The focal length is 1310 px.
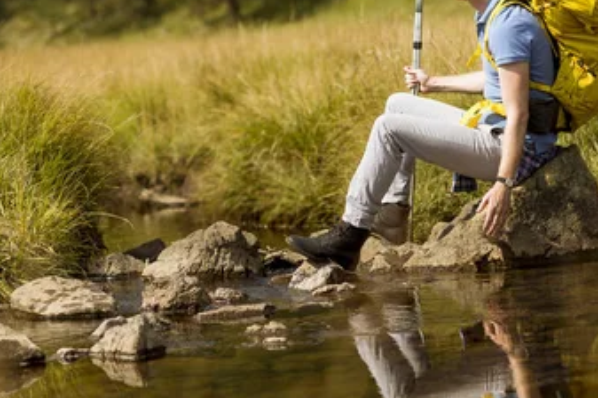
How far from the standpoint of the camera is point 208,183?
10.1 meters

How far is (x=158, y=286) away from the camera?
671 cm

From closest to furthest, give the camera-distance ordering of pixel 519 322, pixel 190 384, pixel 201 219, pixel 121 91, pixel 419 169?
pixel 190 384
pixel 519 322
pixel 419 169
pixel 201 219
pixel 121 91

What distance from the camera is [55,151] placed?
25.7ft

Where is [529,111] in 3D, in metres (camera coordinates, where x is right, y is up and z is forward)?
(1.10, 0.42, 6.29)

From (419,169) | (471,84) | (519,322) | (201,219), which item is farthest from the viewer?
(201,219)

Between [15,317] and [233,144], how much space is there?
3599 mm

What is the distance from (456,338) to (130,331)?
1.31 m

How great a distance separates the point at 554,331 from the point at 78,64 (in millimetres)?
8883

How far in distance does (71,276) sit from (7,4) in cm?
4781

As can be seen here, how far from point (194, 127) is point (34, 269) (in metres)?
4.26

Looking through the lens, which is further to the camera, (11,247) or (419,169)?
(419,169)

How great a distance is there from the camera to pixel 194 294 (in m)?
6.19

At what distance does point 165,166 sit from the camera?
36.8ft

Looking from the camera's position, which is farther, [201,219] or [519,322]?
[201,219]

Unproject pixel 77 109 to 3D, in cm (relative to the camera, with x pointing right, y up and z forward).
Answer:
(-140, 56, 825)

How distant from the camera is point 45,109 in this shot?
7.97 m

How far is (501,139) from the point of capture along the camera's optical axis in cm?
633

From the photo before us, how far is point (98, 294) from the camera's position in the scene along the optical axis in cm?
621

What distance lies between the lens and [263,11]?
4629cm

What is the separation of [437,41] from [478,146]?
3268 millimetres

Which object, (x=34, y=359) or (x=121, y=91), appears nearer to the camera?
(x=34, y=359)

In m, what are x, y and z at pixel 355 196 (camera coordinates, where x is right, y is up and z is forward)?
(0.29, 0.01, 6.73)
